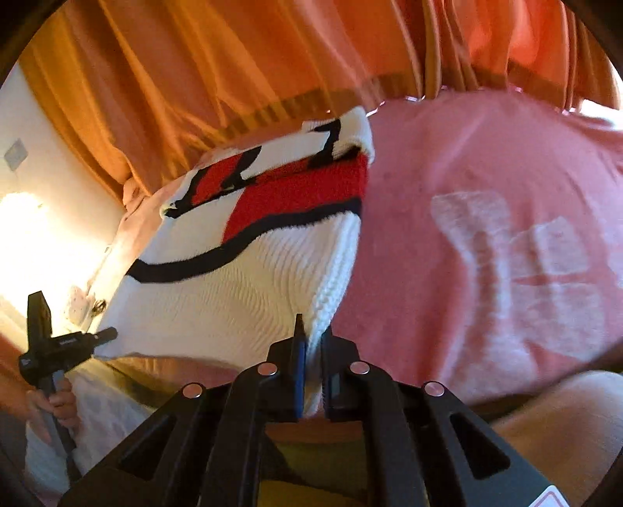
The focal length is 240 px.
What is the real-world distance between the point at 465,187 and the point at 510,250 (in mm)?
114

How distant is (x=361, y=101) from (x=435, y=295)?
45.4cm

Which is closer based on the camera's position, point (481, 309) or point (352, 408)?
point (352, 408)

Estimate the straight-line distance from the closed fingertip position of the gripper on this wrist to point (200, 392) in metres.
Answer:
0.075

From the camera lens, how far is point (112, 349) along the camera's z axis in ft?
0.761

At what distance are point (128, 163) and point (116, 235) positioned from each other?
1.029 feet

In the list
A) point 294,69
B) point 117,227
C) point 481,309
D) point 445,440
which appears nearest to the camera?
point 445,440

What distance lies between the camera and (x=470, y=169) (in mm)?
278

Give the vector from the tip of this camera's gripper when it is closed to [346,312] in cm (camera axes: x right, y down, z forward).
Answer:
(3.3, 1.2, 10.4)

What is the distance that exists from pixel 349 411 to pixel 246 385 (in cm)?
3.4

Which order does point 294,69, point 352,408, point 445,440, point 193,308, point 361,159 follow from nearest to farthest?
1. point 445,440
2. point 352,408
3. point 193,308
4. point 361,159
5. point 294,69

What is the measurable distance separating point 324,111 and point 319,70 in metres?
0.158

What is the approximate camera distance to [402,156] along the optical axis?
0.340 m

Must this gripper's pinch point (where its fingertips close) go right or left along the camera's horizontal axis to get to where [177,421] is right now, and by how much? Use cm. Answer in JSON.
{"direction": "left", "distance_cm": 4.1}

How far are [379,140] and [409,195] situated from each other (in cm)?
16.1

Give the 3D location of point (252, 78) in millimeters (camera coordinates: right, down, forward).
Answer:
(-144, -454, 448)

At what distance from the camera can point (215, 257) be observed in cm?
29.7

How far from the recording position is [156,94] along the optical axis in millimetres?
405

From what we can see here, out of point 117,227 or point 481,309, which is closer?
point 481,309

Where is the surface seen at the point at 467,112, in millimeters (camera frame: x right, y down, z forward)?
(325, -315, 350)

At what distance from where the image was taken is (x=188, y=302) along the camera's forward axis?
264 millimetres

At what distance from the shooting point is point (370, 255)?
26.4 centimetres

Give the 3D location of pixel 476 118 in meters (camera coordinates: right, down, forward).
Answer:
(0.330, -0.291, 0.333)

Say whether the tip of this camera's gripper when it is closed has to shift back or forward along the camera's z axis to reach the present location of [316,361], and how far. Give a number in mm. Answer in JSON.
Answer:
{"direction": "back", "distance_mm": 29}

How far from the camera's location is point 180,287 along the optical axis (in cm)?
28.8

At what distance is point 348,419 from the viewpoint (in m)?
0.067

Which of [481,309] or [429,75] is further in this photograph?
[429,75]
